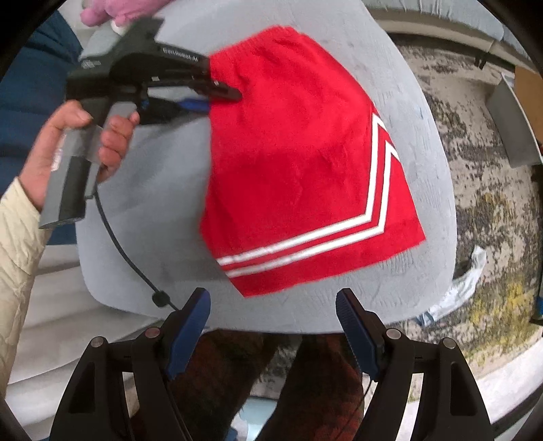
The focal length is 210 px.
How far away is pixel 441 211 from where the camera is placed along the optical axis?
0.174 m

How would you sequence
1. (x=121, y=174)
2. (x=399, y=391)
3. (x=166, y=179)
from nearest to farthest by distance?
(x=399, y=391)
(x=166, y=179)
(x=121, y=174)

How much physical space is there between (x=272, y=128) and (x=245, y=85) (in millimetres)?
64

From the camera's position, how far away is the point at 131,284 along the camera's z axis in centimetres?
29.8

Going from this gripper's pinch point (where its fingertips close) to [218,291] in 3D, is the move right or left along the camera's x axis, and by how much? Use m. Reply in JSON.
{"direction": "left", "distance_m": 0.064}

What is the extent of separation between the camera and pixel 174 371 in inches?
2.43

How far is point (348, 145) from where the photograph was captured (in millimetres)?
173

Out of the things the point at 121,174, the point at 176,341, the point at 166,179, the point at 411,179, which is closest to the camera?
the point at 176,341

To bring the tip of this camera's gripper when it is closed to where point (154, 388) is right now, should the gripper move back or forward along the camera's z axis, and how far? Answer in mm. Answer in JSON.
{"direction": "back", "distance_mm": 83}

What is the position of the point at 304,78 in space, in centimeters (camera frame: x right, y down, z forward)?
(3.5, -16.3, 17.1)

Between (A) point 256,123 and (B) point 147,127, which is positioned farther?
(B) point 147,127

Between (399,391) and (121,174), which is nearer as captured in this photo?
(399,391)

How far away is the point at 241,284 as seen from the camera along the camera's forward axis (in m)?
0.201

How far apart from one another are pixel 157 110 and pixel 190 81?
0.137 feet

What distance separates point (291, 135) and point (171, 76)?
0.409 feet

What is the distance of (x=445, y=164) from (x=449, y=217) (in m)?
0.064

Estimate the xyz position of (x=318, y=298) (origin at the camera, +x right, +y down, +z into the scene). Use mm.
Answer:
(50, 66, 211)

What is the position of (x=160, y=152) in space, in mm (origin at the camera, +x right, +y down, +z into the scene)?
(-148, -112, 241)

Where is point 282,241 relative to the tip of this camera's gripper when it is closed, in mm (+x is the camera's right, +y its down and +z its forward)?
(10, -32, 62)

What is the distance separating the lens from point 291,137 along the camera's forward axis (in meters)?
0.184

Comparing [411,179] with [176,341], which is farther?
[411,179]

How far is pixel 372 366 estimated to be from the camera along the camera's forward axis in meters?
0.064

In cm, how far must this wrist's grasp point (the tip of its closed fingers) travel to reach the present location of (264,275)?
6.9

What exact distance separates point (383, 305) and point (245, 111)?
24.9cm

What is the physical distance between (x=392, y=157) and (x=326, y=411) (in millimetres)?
370

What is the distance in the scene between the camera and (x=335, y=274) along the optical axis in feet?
0.628

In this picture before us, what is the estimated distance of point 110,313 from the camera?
1.782 feet
